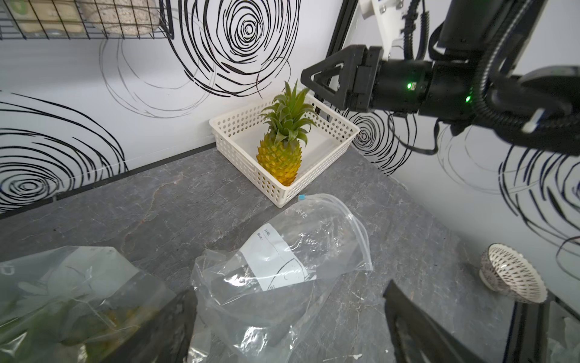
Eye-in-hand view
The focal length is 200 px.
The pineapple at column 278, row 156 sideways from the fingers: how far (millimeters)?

18 mm left

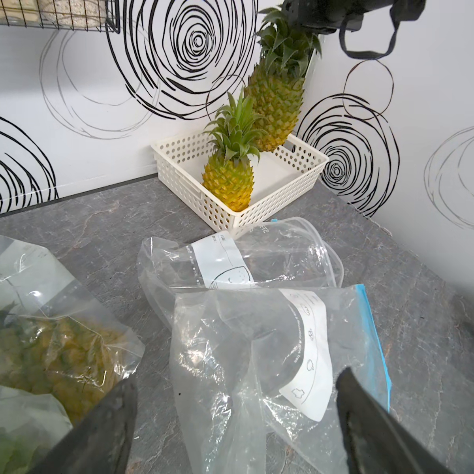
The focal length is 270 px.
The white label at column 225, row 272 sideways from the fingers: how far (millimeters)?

14 mm left

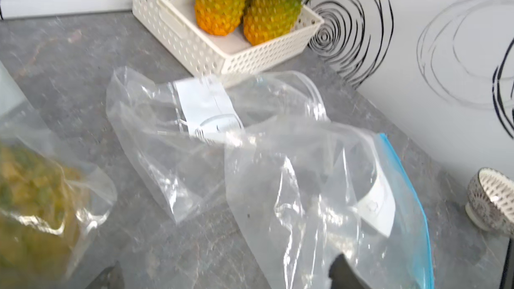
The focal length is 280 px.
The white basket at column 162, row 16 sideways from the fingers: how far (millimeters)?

104 mm left

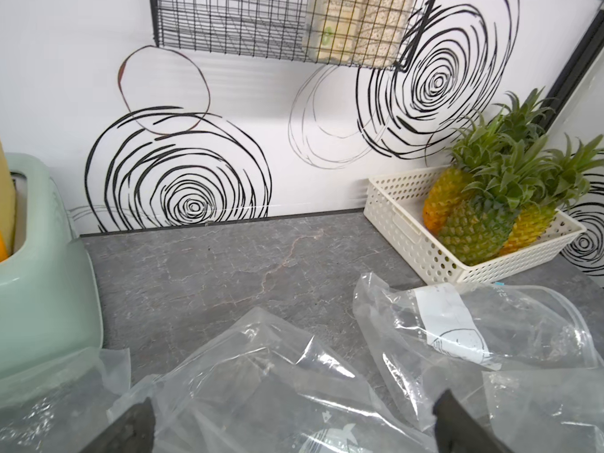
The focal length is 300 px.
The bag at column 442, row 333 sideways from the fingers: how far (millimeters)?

196 mm right

